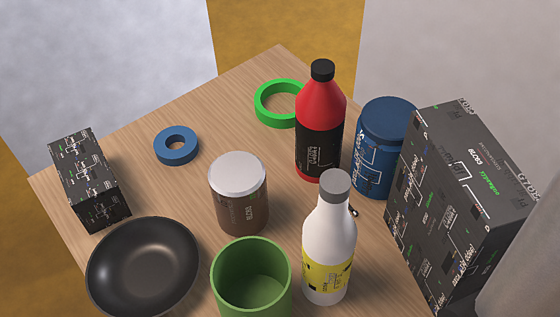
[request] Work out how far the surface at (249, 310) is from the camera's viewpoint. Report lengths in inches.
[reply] 20.4in
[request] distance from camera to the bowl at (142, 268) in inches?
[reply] 25.9in
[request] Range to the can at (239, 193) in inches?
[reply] 23.7in
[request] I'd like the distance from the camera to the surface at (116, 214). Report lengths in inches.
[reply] 27.3in
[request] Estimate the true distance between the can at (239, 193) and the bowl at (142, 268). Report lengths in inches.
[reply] 7.0in
